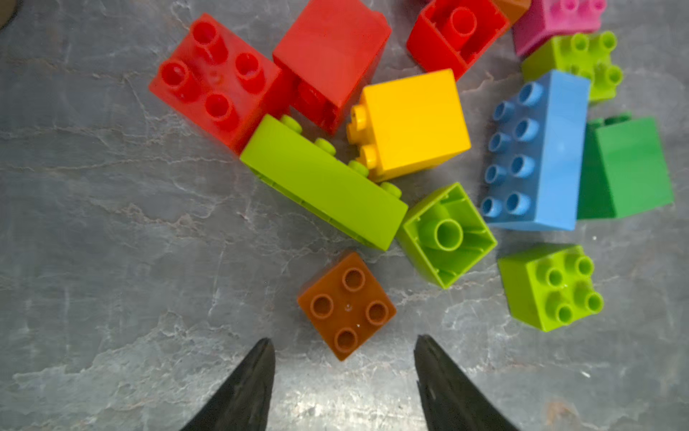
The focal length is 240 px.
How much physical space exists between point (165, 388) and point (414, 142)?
15.0cm

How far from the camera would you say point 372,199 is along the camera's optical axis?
0.303 ft

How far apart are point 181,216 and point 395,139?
103mm

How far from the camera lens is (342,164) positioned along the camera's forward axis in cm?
9.1

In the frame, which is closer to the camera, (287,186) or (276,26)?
(287,186)

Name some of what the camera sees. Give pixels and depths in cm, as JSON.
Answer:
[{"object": "orange brick", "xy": [346, 305], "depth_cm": 10.0}]

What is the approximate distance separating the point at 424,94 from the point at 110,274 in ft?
0.511

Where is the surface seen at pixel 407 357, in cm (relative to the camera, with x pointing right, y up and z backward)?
(3.3, -6.7, -12.3)

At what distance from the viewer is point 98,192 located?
11.0 cm

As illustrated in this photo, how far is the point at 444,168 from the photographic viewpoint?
131 millimetres

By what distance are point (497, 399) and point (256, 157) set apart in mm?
164

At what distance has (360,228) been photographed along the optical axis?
92mm

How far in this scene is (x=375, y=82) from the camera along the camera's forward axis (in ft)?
0.420

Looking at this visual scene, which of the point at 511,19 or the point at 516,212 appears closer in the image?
the point at 516,212

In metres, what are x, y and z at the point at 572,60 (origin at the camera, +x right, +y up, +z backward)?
(0.116, 0.073, -0.121)

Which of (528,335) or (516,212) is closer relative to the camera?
(516,212)

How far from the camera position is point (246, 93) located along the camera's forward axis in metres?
0.083

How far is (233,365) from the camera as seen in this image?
0.114 m
